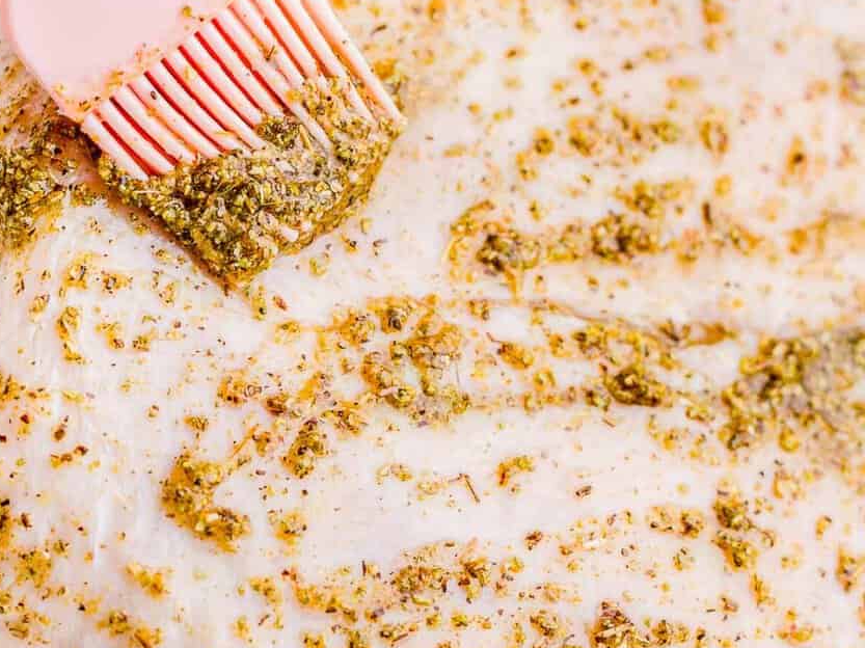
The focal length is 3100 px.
Prompt: Tell me the distance between the camera and the pink brush bristles. Answer in centimetres. Leave out the unit.
Response: 44.3

Prompt: Tell me the distance from the viewpoint to the dollop of spice paste @ <268, 183>. Answer in centimetres. Leave out the unit.
Response: 44.2

Prompt: What distance separates the dollop of spice paste @ <268, 183> from the pink brush bristles @ <234, 78>? Answer in centimetres. Leave out the unit.
Response: 1.6

Prompt: What's the depth of point <185, 356> in this frame? Answer in centimetres. Leave out the unit.
Response: 43.8

Prompt: distance from camera to point <579, 631>? Answer in centimetres. Leave out the unit.
Response: 43.4

Prompt: What depth does the camera see point <174, 313> at? Answer in centimetres. Leave out the unit.
Response: 44.1

